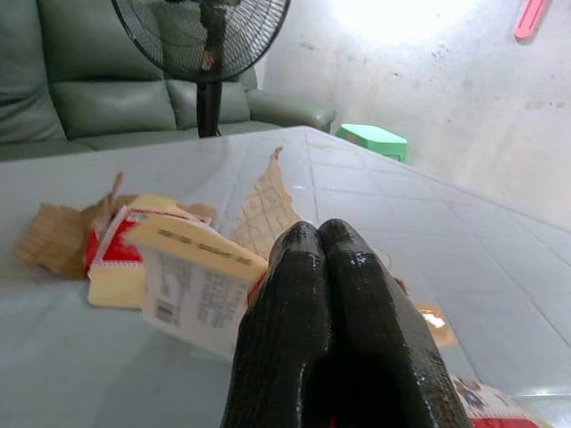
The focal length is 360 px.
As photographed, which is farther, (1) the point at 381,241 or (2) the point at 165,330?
(1) the point at 381,241

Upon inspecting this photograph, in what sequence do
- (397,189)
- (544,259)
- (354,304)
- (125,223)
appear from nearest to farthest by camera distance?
(354,304) → (125,223) → (544,259) → (397,189)

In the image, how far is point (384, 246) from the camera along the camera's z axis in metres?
0.41

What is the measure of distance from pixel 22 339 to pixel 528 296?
0.44 m

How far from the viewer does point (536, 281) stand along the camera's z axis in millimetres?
408

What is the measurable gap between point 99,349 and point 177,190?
0.784 feet

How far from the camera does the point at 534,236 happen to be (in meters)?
0.53

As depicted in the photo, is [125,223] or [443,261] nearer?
[125,223]

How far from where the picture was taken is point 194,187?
17.74 inches

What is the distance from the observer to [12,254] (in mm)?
283

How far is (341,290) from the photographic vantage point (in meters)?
0.07

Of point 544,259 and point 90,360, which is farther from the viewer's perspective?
point 544,259

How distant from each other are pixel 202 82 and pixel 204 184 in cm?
43.9

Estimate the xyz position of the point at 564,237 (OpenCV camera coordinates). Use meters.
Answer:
(0.422, 0.041, 0.544)

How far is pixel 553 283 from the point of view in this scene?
41.0 centimetres

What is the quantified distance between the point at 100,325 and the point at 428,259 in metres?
0.33

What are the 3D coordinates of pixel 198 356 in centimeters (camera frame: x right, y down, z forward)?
(-5.5, 9.3, 22.9)

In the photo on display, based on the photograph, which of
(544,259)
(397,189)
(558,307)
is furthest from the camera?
(397,189)

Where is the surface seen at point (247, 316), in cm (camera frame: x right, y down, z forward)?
(-0.7, 1.9, 6.4)

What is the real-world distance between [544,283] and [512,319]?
4.42 inches

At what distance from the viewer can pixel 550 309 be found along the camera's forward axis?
1.188ft

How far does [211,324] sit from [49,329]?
0.368 ft

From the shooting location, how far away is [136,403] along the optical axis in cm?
19.6
